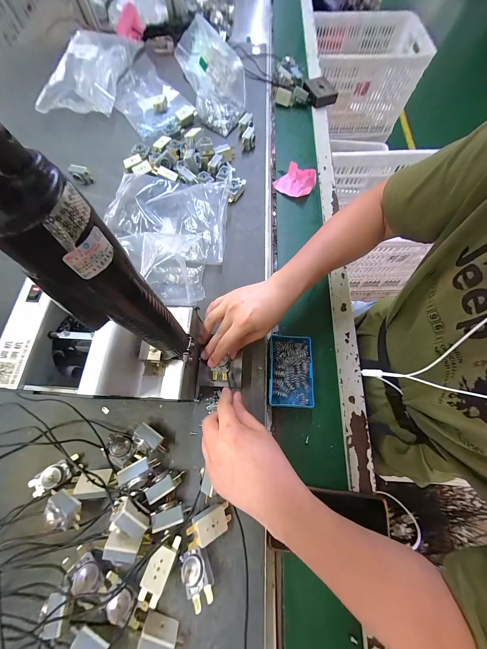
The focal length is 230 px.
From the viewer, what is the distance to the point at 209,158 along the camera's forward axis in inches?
18.88

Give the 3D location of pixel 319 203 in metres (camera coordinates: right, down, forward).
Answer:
(0.173, -0.273, 0.512)

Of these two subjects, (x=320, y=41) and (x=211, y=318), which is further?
(x=320, y=41)

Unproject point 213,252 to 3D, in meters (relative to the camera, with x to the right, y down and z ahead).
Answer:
(-0.058, -0.141, 0.441)

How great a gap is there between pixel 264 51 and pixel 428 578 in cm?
110.5

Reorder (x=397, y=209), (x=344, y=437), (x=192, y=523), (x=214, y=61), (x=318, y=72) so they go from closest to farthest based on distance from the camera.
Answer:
(x=192, y=523)
(x=397, y=209)
(x=344, y=437)
(x=214, y=61)
(x=318, y=72)

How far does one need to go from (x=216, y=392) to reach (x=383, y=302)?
1.368ft

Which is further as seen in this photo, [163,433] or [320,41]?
[320,41]

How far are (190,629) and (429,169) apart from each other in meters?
0.620

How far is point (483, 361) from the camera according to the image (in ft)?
0.741

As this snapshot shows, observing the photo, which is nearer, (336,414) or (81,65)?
(336,414)

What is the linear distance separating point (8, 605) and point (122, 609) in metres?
0.147

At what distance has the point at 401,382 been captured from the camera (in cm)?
33.2

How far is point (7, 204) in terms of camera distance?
82mm

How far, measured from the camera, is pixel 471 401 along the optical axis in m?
0.229

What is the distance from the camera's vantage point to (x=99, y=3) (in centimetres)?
67.6

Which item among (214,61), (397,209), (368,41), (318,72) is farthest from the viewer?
(368,41)

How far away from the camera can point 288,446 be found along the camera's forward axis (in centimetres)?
35.7

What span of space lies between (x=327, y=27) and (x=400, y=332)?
1.964m

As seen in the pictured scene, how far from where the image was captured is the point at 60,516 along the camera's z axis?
10.76 inches

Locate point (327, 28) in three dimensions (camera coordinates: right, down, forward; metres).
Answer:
(0.481, -1.700, 1.298)

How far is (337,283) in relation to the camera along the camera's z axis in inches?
17.57

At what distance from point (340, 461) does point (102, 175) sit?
72.4 centimetres
